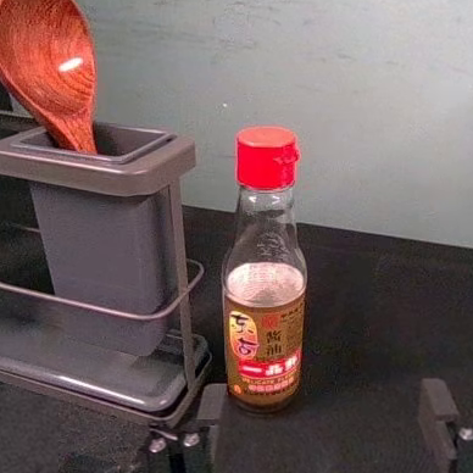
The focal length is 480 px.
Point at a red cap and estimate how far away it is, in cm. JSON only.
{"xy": [266, 151], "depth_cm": 22.7}
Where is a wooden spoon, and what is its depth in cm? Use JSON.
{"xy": [37, 31], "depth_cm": 24.1}
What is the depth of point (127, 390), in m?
0.286
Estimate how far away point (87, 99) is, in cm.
26.0
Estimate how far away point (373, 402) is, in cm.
30.9
